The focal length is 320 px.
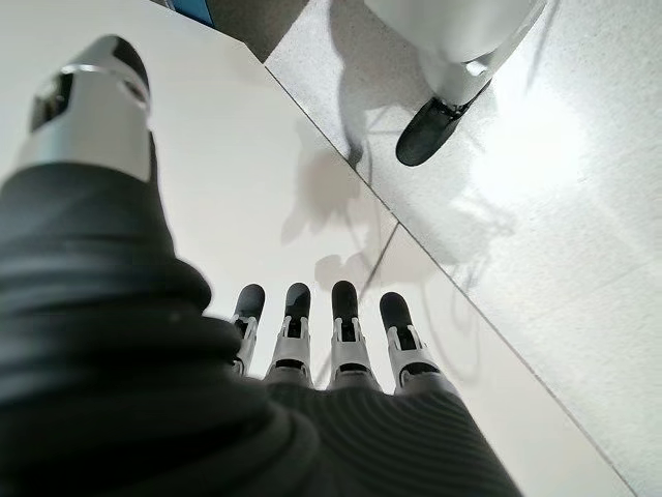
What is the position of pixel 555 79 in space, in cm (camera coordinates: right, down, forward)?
(34.8, -21.2, 47.3)

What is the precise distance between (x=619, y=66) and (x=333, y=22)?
41.2 centimetres

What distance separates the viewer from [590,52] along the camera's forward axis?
1.489ft

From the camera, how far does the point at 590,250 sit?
0.51 m

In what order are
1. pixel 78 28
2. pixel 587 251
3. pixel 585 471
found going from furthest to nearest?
pixel 587 251
pixel 585 471
pixel 78 28

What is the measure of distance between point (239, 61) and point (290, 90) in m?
0.17

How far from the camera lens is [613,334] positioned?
52.7 centimetres

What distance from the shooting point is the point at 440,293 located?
433 millimetres

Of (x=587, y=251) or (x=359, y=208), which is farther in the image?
(x=587, y=251)

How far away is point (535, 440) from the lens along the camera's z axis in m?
0.36

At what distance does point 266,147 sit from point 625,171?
1.667 feet

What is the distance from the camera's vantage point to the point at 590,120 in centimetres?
47.1

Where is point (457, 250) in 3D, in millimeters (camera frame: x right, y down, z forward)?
(257, 36, 570)

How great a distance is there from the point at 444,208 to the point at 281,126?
12.62 inches

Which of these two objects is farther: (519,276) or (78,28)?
(519,276)

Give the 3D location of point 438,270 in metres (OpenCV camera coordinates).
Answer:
(0.190, 0.061, 0.483)

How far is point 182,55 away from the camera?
0.33 metres

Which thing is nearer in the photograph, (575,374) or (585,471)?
(585,471)

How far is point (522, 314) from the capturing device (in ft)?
1.85

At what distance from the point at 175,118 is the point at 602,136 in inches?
22.09

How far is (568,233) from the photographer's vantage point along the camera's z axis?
512 mm

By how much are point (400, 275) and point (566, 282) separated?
0.34 meters

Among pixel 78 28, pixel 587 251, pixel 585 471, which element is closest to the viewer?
pixel 78 28
